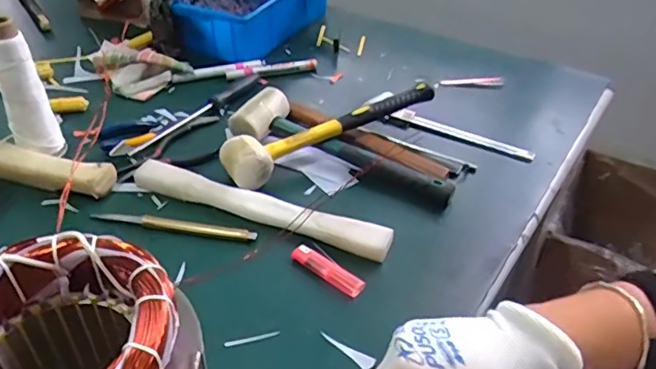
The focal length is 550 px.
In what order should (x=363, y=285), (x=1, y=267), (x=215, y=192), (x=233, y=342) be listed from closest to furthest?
(x=1, y=267), (x=233, y=342), (x=363, y=285), (x=215, y=192)

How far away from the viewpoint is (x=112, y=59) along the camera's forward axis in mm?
829

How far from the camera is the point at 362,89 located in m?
0.978

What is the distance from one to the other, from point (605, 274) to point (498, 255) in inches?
24.50

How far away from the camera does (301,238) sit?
0.562 meters

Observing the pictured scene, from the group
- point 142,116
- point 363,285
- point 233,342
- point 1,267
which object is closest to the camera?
point 1,267

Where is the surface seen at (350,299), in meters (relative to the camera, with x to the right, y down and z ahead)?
(0.021, 0.108, 0.518)

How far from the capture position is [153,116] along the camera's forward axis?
751 mm

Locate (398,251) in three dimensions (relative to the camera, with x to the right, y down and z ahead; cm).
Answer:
(7.1, 6.8, 56.0)

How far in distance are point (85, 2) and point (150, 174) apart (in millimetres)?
569

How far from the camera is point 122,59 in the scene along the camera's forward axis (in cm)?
82.7

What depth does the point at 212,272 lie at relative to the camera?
0.532 m

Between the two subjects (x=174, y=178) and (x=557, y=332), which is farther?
(x=174, y=178)

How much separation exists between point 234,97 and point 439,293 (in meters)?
0.427

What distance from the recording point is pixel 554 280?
1.091 m

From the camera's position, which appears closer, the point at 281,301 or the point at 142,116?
the point at 281,301

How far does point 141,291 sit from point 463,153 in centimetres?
53.0

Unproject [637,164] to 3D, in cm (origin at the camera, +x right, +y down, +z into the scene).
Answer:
(71.8, -4.6, 131.9)

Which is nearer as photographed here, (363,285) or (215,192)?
(363,285)

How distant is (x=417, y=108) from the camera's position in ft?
2.515

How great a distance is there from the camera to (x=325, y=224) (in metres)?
0.567

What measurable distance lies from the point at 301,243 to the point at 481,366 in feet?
0.887

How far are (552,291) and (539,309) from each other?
2.622ft
